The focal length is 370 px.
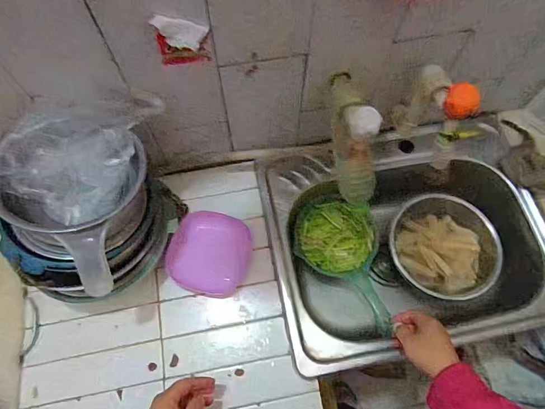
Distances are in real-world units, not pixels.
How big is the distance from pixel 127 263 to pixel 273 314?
25.1cm

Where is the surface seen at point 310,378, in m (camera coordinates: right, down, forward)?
(0.060, 0.274, 0.585)

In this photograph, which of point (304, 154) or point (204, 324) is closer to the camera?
point (204, 324)

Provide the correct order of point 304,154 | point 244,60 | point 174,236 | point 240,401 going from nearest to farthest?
1. point 244,60
2. point 240,401
3. point 174,236
4. point 304,154

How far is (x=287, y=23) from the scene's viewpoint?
48.0 cm

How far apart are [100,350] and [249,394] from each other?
0.827ft

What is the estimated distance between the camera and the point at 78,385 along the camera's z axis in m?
0.584

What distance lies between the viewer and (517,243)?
0.708m

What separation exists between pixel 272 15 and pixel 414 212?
1.690 feet

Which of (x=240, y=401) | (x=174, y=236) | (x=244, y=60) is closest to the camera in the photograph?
(x=244, y=60)

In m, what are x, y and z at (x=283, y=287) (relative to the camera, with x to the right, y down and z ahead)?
(0.019, 0.142, 0.640)

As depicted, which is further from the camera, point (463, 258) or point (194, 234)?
point (463, 258)

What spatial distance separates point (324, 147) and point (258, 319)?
0.334 metres

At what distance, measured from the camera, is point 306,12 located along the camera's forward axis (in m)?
0.466

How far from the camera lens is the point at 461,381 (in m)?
0.433

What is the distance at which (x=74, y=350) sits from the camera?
604mm

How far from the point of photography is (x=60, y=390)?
22.85 inches

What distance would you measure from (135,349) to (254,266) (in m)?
0.235

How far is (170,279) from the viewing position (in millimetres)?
641

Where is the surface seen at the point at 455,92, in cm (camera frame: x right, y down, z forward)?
(24.5, -14.9, 49.7)

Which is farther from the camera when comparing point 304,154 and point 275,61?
point 304,154

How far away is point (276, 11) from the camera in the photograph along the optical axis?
46.2 centimetres

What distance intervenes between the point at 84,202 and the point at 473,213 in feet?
2.324
